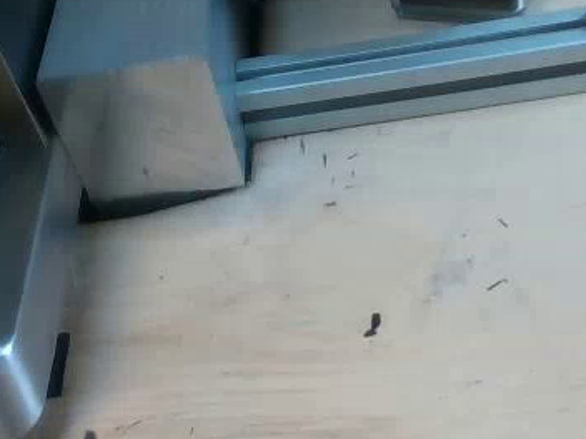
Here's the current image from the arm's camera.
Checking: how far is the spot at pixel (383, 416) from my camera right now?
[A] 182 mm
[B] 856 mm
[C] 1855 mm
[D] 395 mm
[D] 395 mm
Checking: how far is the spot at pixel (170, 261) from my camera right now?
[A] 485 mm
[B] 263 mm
[A] 485 mm
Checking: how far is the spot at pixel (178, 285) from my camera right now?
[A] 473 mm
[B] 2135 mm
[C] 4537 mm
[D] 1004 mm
[A] 473 mm
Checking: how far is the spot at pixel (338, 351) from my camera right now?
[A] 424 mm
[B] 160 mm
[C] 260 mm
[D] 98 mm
[A] 424 mm
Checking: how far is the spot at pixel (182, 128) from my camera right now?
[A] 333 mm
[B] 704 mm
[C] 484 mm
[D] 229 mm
[C] 484 mm
